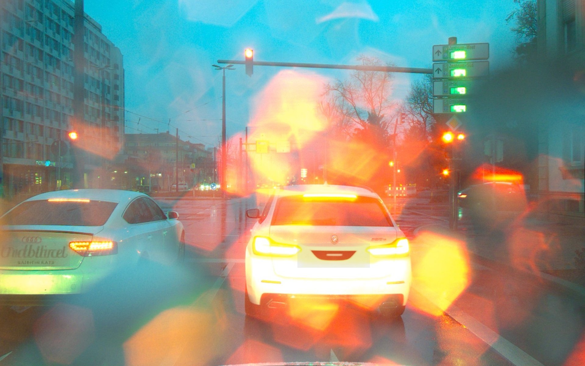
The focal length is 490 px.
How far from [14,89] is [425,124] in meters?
70.1

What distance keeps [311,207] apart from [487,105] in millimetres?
13005

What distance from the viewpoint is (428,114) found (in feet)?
54.4

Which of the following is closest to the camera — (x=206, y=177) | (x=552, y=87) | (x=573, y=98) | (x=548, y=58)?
(x=548, y=58)

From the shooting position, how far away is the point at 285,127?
69285 mm

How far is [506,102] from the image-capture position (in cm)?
1589

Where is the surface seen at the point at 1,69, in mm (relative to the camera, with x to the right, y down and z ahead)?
(-39826, -14081, 66158)

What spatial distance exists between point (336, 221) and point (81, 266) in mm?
2644

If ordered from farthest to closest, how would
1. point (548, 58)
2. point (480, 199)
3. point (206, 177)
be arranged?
point (206, 177), point (480, 199), point (548, 58)

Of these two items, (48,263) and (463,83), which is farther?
(463,83)

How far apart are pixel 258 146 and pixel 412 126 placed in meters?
53.4

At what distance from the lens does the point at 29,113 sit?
74.0 m

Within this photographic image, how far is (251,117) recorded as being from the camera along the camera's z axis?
6876 centimetres

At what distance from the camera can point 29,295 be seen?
16.0ft

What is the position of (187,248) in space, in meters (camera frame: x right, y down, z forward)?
(-1.98, 1.16, 8.83)

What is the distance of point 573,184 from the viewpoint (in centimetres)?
1664

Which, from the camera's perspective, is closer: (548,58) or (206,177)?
(548,58)

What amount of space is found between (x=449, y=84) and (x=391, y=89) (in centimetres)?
188

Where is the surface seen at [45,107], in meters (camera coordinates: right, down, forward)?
(-39.90, -11.01, 78.02)

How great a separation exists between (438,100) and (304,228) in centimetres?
1275

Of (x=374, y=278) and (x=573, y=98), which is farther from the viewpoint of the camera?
(x=573, y=98)

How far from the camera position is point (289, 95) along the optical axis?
68.8 m

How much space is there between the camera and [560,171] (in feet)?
57.4
